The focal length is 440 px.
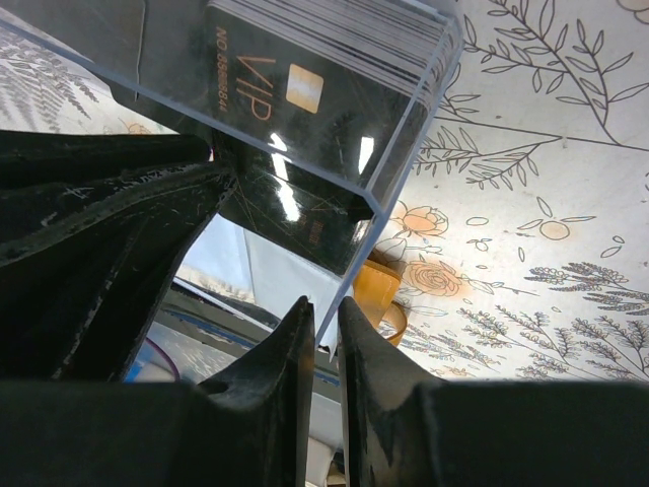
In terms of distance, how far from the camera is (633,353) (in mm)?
180

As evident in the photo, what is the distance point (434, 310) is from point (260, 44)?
0.537 feet

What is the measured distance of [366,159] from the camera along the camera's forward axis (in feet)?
0.33

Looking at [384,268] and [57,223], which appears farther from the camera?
[384,268]

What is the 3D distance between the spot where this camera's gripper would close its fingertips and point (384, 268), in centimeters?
6.4

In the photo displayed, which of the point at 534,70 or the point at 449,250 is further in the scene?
the point at 449,250

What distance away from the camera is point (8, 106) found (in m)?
0.25

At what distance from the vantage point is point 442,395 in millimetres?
33

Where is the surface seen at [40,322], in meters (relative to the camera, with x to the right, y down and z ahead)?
(-0.065, 0.018, 0.100)

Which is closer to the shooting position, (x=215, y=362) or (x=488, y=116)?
(x=488, y=116)

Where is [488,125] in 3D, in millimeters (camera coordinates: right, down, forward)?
(47, -34, 127)

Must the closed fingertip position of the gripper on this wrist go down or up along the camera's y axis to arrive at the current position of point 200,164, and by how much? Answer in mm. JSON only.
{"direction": "up", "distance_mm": 43}

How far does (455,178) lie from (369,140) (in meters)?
0.06

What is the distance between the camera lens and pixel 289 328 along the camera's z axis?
11.2cm

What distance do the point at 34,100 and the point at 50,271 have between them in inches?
7.25

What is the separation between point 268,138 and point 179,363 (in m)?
0.63

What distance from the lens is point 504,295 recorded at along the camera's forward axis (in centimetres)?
18.8

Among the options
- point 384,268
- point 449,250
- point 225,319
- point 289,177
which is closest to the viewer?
point 289,177

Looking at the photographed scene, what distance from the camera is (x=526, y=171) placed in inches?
5.25

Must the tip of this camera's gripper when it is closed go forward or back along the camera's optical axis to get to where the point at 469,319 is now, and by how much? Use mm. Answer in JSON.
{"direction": "forward", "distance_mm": 66}

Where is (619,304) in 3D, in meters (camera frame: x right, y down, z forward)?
(0.110, 0.023, 0.161)

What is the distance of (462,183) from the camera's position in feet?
0.49

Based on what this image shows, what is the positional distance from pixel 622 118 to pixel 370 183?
0.07m

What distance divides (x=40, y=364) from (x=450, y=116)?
0.411 feet

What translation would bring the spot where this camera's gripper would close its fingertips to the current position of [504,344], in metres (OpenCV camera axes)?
(0.090, 0.031, 0.070)

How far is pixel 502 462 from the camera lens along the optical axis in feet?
0.10

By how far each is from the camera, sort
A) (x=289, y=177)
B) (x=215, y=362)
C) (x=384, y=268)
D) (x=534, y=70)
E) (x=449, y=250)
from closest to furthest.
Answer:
(x=534, y=70)
(x=289, y=177)
(x=449, y=250)
(x=384, y=268)
(x=215, y=362)
